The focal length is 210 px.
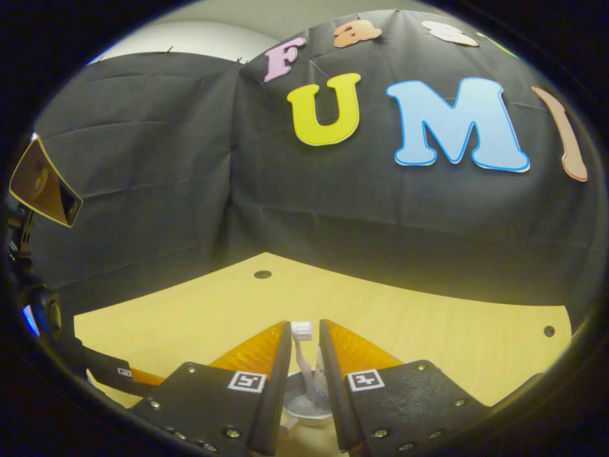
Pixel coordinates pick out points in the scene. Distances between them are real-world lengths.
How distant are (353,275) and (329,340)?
51.3cm

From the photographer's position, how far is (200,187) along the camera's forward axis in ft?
2.644

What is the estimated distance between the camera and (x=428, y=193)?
1.353 feet

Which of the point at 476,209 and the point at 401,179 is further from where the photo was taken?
the point at 401,179

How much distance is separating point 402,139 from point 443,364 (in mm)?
553

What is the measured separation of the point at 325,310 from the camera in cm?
38.0

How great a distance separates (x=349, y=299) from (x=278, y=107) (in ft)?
2.601

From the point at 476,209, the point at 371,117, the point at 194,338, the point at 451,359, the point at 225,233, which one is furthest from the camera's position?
the point at 225,233

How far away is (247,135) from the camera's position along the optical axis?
792mm

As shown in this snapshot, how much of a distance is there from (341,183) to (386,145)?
0.601 ft

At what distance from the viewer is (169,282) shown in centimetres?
73.0

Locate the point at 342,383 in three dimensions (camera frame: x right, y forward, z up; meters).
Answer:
(0.016, 0.061, -0.074)

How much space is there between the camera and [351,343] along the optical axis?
0.100 meters

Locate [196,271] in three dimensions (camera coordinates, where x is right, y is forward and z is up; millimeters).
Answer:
(-497, 820, -219)

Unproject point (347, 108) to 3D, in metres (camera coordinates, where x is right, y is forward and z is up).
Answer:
(0.131, 0.513, 0.418)

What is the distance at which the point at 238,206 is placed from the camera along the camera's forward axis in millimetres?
879

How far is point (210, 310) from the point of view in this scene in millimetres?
386

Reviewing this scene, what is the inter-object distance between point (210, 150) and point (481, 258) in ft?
3.562

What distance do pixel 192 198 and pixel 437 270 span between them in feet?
3.075

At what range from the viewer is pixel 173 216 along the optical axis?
734 millimetres

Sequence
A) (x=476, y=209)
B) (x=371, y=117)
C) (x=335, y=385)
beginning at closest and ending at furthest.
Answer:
1. (x=335, y=385)
2. (x=476, y=209)
3. (x=371, y=117)

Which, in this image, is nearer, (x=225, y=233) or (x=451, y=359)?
(x=451, y=359)

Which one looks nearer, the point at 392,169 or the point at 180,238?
the point at 392,169
